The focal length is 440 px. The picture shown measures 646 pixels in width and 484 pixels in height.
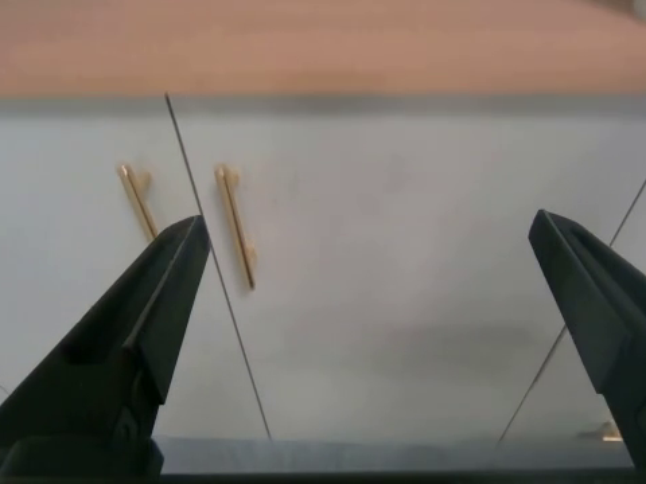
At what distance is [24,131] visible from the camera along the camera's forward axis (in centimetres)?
36.7

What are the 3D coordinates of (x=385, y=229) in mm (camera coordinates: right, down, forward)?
(60, -13, 423)

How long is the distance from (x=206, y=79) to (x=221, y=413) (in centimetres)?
61.8

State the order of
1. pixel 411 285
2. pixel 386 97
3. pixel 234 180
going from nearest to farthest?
pixel 386 97 < pixel 234 180 < pixel 411 285

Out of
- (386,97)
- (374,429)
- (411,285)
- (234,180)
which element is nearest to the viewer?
(386,97)

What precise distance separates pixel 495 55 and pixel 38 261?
1.640 feet

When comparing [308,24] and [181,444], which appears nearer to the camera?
[308,24]

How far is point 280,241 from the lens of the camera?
443 mm

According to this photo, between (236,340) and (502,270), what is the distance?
0.35 meters

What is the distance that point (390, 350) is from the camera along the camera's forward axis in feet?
1.92

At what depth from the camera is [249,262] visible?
45.3 centimetres

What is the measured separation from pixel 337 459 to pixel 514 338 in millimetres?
544

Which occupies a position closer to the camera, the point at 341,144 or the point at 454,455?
the point at 341,144

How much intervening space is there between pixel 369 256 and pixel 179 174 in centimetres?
19.8

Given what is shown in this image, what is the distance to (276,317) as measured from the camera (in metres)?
0.54

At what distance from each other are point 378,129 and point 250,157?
0.11 m

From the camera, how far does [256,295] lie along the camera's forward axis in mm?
510

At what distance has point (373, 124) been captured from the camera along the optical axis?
1.119 ft

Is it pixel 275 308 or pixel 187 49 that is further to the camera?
pixel 275 308

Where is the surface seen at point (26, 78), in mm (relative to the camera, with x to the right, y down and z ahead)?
(-219, -121, 330)

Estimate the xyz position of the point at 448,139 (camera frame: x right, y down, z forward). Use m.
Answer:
(0.101, -0.082, 0.348)

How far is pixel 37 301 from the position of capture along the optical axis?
0.55m

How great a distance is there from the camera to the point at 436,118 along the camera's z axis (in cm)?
33.4
